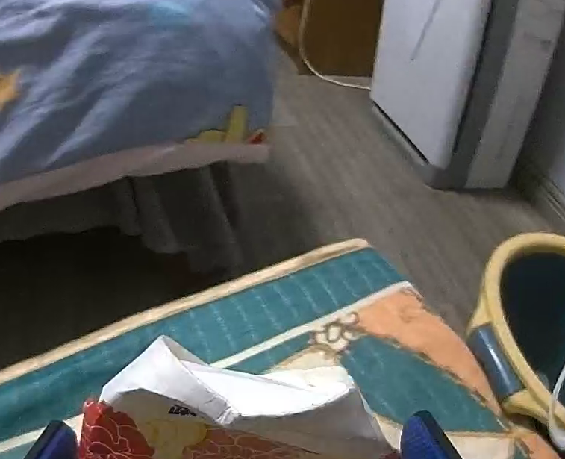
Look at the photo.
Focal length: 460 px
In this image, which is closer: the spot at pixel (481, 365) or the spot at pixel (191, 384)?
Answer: The spot at pixel (191, 384) is in front.
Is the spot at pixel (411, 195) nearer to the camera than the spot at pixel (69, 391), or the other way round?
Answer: Should be the spot at pixel (69, 391).
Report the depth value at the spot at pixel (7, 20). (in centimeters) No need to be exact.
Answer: Roughly 37 cm from the viewpoint.
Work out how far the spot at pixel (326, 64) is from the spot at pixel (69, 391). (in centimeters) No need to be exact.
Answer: ~133 cm
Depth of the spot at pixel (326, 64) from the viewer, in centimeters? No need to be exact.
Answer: About 141 cm from the camera.
